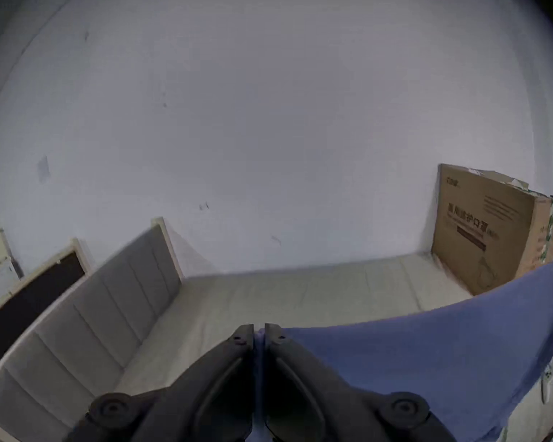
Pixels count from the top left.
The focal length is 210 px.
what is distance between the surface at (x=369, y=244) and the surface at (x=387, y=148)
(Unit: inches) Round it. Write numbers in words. Nineteen inches.
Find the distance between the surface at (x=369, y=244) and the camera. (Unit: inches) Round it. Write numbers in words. Forty inches.
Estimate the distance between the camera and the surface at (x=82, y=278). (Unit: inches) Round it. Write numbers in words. Eighteen inches.
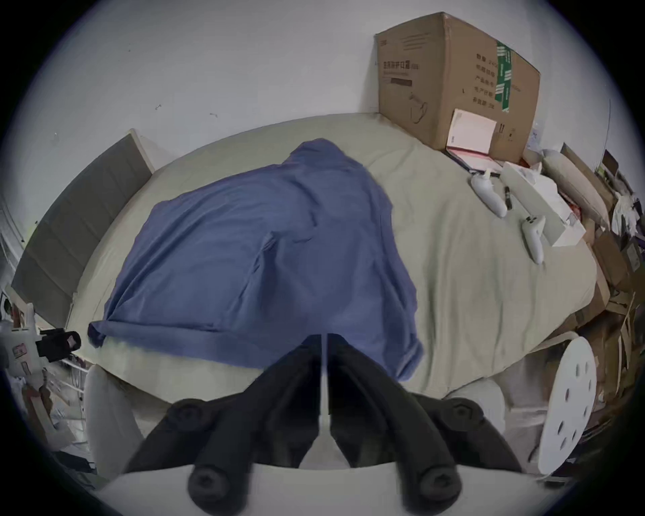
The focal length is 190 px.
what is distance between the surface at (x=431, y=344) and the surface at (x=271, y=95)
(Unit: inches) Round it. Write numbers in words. Forty-six inches.
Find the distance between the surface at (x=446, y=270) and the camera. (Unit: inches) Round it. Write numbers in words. Nine inches.
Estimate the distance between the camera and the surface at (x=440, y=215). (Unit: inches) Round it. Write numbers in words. Twelve inches.
